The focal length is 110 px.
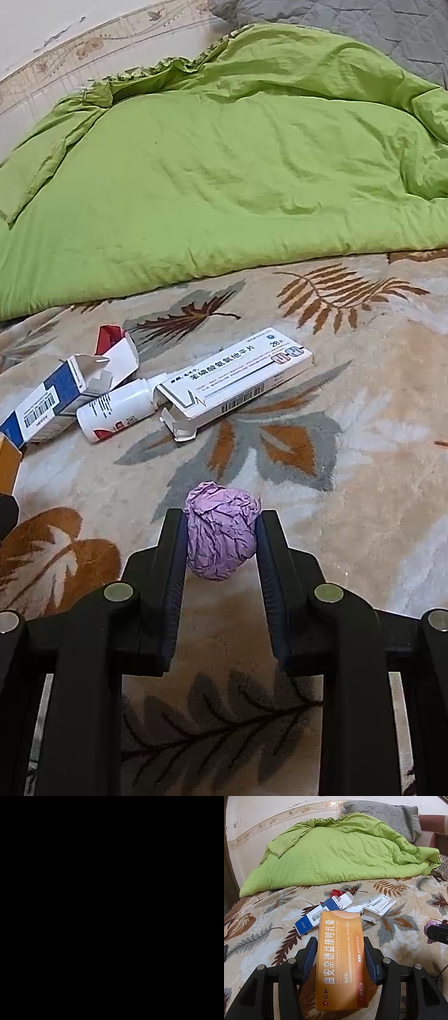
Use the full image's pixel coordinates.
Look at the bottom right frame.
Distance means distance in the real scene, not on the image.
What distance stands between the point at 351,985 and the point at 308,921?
174 millimetres

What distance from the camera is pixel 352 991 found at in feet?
0.234

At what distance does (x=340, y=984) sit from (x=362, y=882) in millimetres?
421

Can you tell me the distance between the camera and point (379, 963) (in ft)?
0.230

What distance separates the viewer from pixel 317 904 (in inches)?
13.25

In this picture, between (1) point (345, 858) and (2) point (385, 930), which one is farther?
(1) point (345, 858)

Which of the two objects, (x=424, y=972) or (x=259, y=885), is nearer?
(x=424, y=972)

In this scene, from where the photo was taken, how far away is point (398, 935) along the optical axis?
0.195m

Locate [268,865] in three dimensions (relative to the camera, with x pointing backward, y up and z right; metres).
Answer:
(-0.479, 0.231, -0.364)

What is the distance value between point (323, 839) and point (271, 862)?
1.014 ft

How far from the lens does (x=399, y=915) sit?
24.3 centimetres

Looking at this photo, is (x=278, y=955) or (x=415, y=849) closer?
(x=278, y=955)

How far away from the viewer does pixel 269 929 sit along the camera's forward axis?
24.7 cm

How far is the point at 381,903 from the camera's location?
0.872ft

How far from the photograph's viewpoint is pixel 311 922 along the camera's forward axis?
228mm

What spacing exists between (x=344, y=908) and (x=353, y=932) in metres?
0.160

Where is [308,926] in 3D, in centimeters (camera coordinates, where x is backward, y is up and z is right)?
(-22.5, -4.0, -6.0)
